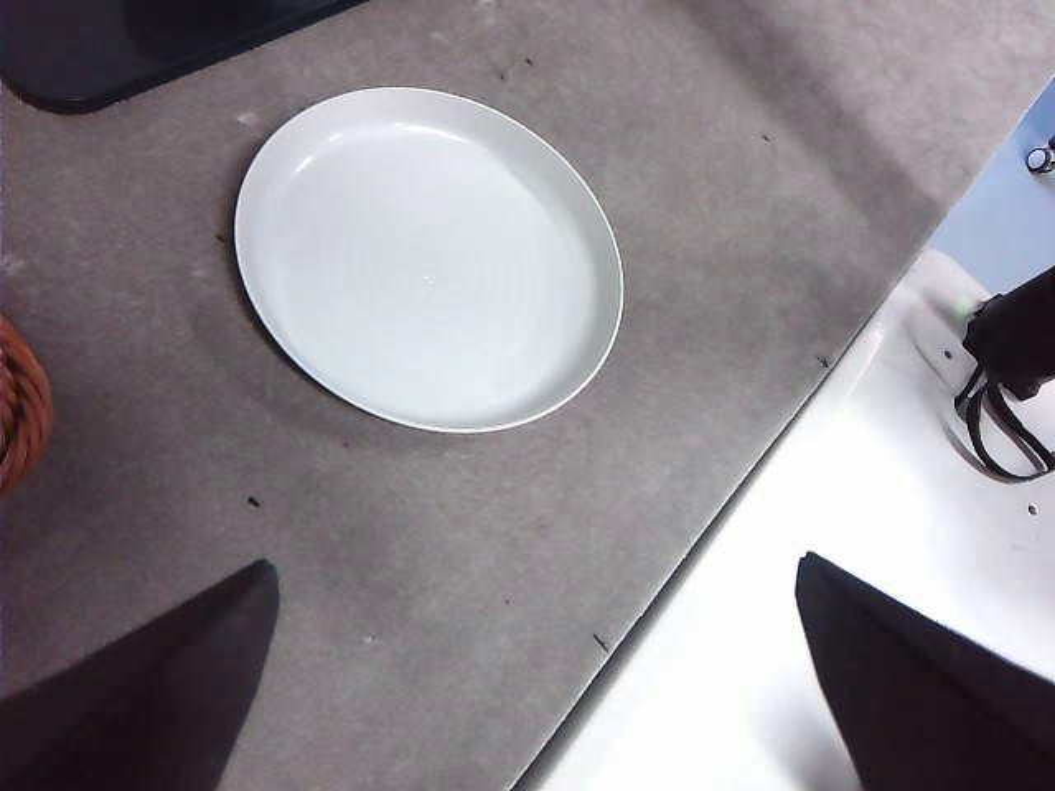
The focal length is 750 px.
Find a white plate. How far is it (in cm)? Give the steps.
Pixel: (431, 256)
Endpoints: (249, 169), (608, 349)
Span in pixels = √((608 − 249)² + (349 − 169)²) = 402 px
True span ≈ 18.7 cm
Depth = focal length × true span ÷ span in pixels = 750 × 18.7 ÷ 402 = 34.9 cm
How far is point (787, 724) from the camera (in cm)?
34.8
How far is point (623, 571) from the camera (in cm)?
34.8
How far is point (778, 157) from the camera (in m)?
0.497
